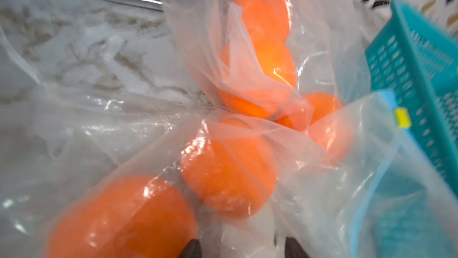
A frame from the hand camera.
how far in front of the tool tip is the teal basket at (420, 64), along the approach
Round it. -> 0.14 m.
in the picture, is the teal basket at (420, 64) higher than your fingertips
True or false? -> True.
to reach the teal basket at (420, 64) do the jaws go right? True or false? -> True.
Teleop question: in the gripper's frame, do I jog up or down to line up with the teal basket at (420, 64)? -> Up.
